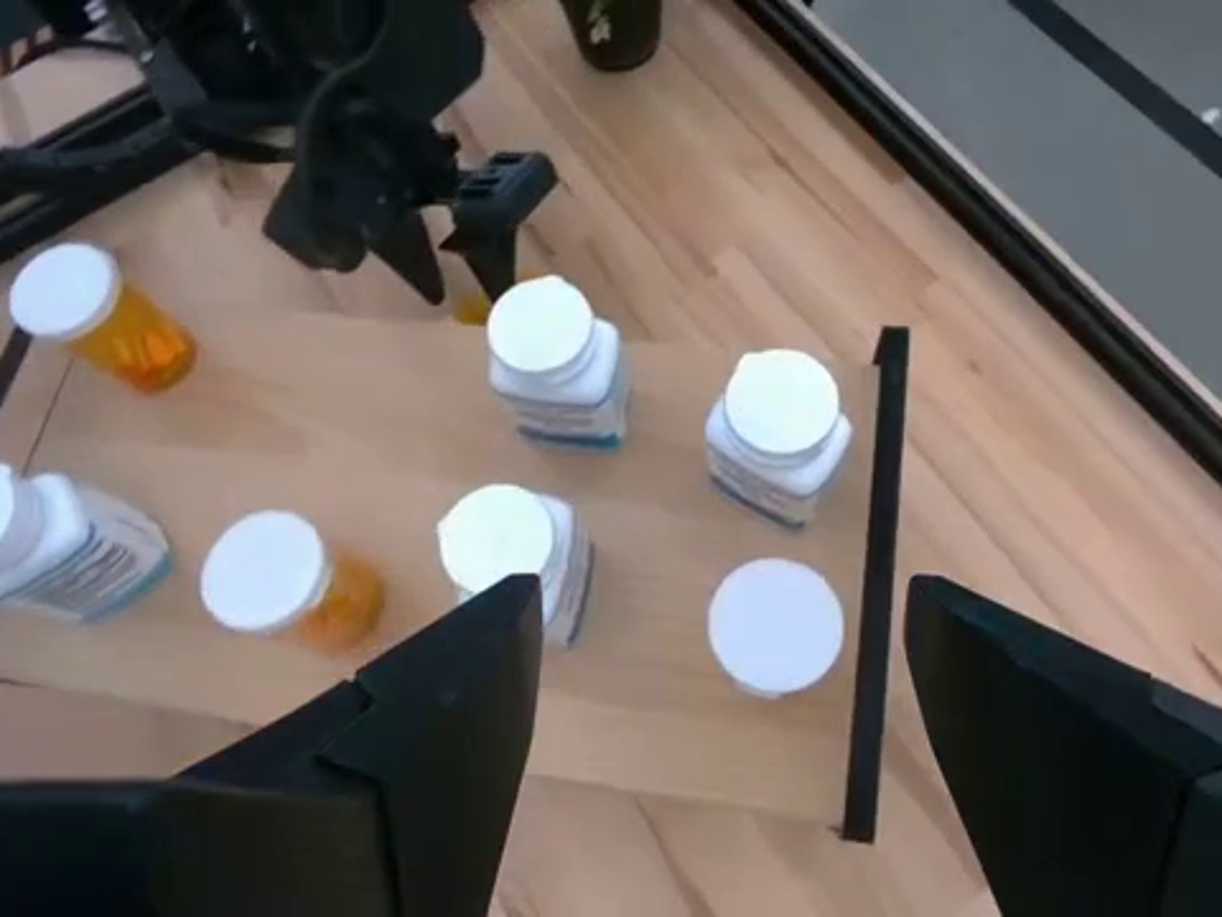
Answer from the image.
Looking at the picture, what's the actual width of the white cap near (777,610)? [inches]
2 inches.
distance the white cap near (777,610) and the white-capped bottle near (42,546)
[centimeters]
28 centimeters.
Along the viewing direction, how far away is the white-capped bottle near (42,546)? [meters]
0.31 meters.
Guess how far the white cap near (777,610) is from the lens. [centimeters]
28 centimeters.
